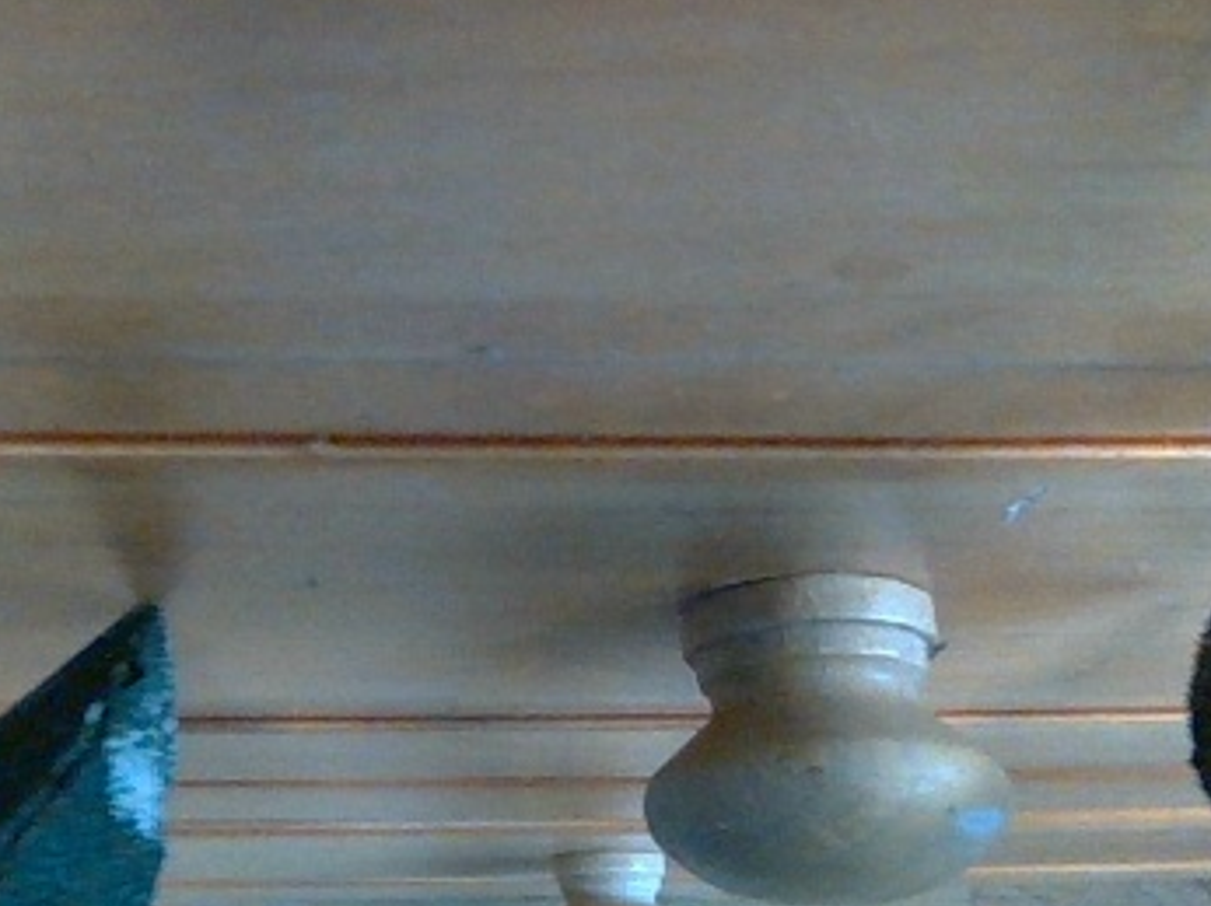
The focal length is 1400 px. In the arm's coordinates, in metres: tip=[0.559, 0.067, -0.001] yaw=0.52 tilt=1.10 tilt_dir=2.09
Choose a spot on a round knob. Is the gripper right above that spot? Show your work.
Round knob: pixel (817, 792)
Where the gripper would land: (654, 640)
Offset right in the image ≈ 0.009 m
Offset up in the image ≈ -0.012 m
Image right, in the arm's axes = (cos(yaw), sin(yaw)) = (cos(0.52), sin(0.52)) = (0.868, 0.497)
Image up, in the arm's axes = (-sin(yaw), cos(yaw)) = (-0.497, 0.868)
Move = offset right × image right + offset up × image up = 0.009 × (0.868, 0.497) + (-0.012) × (-0.497, 0.868) = (0.014, -0.006) m
Goal = tip + move = (0.559, 0.067) + (0.014, -0.006) = (0.573, 0.061) m
Length of the move = √(0.014² + (-0.006)²) = 0.015 m
Lined up (within 0.02 m)? 0.015 < 0.02, so yes
